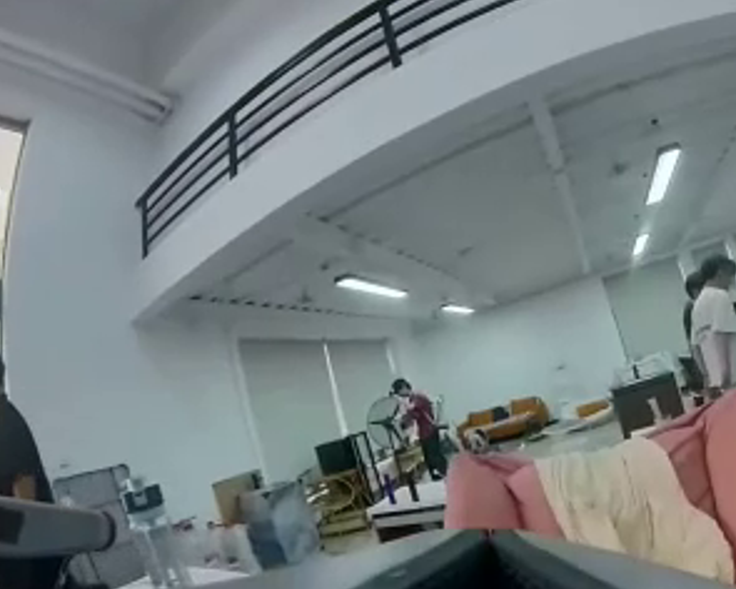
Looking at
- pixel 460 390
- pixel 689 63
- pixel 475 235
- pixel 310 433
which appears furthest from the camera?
pixel 460 390

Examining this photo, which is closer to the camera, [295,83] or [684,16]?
[684,16]

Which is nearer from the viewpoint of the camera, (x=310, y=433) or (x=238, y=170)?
(x=238, y=170)

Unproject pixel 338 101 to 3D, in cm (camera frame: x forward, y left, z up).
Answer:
(259.9, 25.6, 132.6)

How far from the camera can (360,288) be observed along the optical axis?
4069mm

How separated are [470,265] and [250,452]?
3.63 m

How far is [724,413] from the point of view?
427 mm

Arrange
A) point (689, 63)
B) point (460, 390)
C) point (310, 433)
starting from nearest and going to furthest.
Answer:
point (689, 63)
point (310, 433)
point (460, 390)

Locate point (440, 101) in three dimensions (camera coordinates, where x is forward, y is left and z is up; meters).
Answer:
(1.901, -0.329, 1.026)

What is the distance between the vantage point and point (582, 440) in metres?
4.21

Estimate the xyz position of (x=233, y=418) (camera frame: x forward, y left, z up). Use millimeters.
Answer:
(4238, 1556, -1329)

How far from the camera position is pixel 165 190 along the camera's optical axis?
378.6cm

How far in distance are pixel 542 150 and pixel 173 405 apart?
4.09 m

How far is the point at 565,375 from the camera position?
5568 mm

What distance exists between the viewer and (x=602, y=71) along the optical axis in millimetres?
1566

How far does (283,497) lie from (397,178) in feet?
10.38

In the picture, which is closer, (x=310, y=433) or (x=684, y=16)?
(x=684, y=16)

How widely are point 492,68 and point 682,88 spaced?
5.173 ft

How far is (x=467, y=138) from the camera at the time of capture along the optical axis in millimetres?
2484

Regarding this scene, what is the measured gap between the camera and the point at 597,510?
0.47 metres

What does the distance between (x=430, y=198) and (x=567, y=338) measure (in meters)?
3.94

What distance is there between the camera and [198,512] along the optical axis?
3.43 metres

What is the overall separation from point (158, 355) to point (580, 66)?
4.21 metres
